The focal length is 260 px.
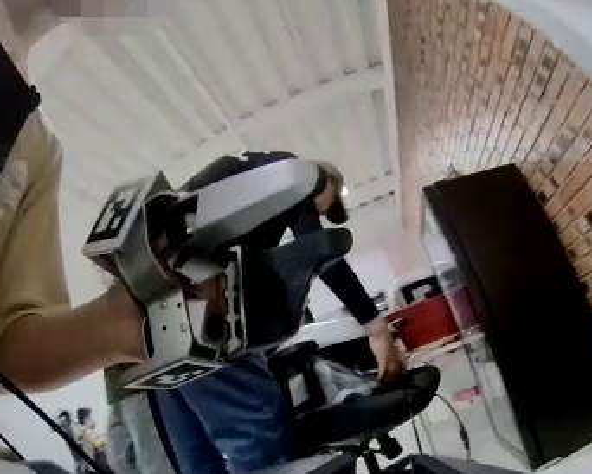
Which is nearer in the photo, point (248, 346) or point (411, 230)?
point (248, 346)

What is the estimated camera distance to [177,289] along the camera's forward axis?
0.174 meters

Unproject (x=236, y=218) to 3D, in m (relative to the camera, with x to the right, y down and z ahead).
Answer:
(-0.035, -0.011, 0.168)

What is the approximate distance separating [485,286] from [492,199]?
334mm

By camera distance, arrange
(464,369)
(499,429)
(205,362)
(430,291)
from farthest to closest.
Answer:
(430,291)
(464,369)
(499,429)
(205,362)

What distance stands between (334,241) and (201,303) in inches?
4.41

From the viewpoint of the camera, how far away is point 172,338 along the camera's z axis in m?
0.163

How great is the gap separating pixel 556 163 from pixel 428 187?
45.5 centimetres

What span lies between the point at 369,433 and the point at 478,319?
0.495 meters

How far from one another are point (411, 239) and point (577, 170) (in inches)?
119.83

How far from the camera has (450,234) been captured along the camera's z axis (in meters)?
0.790

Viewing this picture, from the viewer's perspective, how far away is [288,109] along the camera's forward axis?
2.527 metres

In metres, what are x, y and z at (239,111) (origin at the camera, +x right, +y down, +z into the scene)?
(-0.545, -1.148, 2.560)

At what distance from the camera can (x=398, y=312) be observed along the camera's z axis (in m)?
1.125

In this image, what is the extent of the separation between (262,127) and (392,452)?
2.676 meters

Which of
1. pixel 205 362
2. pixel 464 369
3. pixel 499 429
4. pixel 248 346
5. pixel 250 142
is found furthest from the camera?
pixel 250 142

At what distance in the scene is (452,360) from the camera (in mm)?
1045

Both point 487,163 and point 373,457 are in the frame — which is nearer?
point 373,457

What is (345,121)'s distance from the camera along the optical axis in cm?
284.9

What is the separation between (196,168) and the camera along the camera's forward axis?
9.021 ft

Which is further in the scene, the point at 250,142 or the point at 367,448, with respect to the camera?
the point at 250,142

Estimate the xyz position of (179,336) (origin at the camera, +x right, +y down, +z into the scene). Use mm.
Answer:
(-76, 57, 161)

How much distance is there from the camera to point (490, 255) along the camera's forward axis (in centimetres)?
70.0
